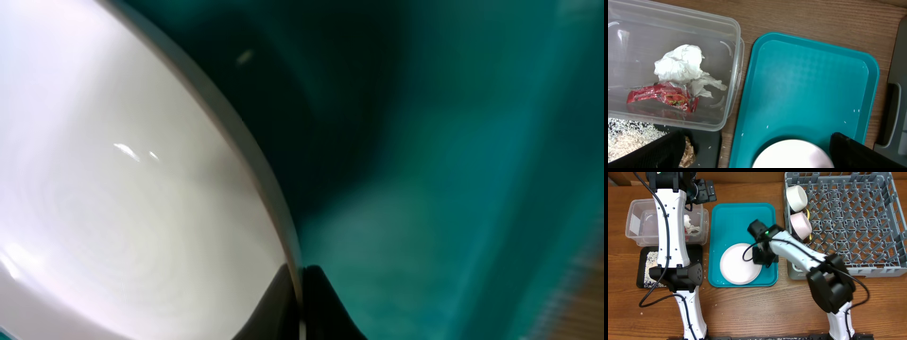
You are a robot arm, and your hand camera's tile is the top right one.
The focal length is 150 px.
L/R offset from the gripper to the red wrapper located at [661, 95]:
18.4 cm left
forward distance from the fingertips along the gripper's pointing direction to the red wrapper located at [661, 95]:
17.9 cm
